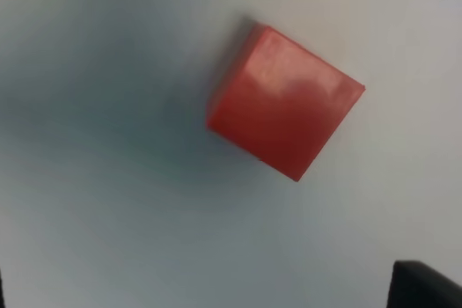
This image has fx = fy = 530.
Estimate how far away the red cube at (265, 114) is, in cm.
17.8
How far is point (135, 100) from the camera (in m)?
0.215
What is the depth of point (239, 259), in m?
0.228
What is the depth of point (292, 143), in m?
0.183
